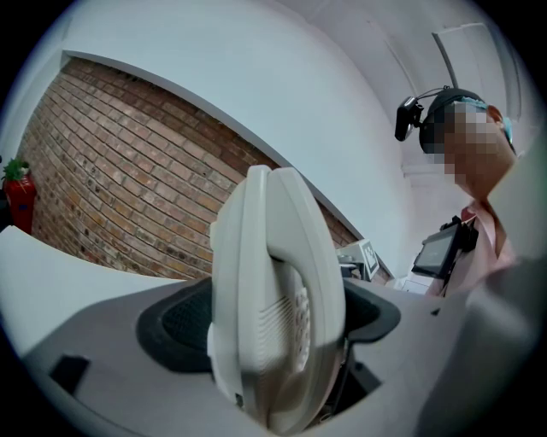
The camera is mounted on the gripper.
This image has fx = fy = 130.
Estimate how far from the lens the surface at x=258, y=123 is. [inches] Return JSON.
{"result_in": 18.4}
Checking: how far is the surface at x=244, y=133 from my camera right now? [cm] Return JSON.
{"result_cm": 50.1}
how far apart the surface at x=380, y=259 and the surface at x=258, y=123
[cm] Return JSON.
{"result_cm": 178.1}
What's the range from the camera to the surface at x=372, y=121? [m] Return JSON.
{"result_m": 0.831}
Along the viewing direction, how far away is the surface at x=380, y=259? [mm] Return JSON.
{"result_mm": 1239}
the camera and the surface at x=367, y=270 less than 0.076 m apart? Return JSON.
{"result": false}
